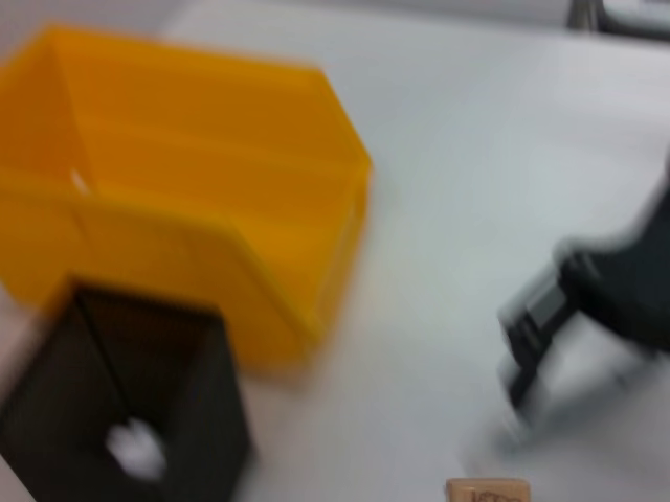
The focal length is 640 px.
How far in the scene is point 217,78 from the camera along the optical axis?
15.56 inches

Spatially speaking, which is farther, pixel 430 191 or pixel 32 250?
pixel 430 191

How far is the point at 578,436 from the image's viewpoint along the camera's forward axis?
13.43 inches

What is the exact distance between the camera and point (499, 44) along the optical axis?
2.083ft

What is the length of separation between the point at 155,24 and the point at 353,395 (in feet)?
1.55

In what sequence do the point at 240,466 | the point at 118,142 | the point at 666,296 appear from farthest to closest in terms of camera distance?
the point at 118,142 > the point at 240,466 > the point at 666,296

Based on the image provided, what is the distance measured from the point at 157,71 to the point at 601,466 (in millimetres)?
341

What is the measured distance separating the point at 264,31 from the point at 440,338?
0.42 m

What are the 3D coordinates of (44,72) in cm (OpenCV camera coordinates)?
(-18.0, -11.5, 40.8)

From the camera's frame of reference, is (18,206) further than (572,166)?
No

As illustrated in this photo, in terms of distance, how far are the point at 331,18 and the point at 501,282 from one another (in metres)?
0.39

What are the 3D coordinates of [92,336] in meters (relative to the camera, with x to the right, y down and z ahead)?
(-0.111, 0.039, 0.303)

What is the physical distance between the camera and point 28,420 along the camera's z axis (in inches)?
10.59

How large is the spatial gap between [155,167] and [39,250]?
0.12m

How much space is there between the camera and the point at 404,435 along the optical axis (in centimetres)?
34.3

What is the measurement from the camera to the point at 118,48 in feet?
1.31

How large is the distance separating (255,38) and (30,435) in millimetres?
491

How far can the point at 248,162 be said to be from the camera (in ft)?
1.40

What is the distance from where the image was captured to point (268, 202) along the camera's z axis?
1.446ft

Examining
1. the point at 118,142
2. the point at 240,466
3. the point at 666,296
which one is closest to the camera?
the point at 666,296

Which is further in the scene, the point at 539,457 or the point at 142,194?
the point at 142,194

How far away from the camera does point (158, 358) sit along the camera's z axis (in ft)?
1.02

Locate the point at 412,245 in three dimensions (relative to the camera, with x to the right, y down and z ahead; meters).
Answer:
(0.059, -0.006, 0.444)
